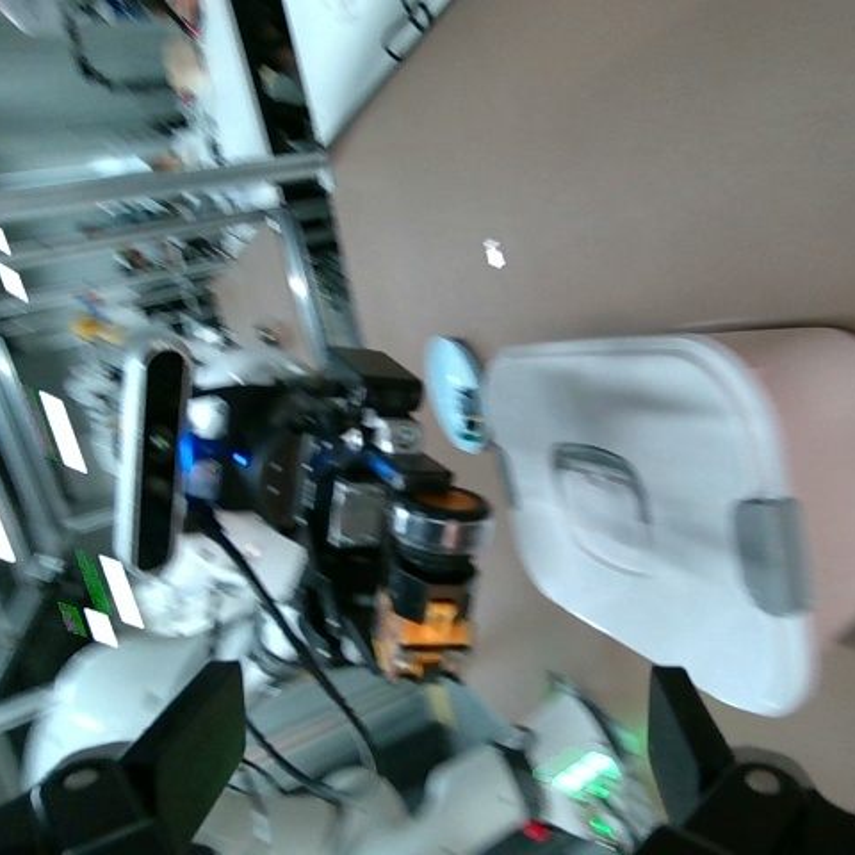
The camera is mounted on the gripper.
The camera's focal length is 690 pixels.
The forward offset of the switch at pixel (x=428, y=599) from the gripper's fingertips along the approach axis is 0.122 meters.
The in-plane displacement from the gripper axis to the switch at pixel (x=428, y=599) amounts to 0.018 meters to the left and 0.025 meters down.
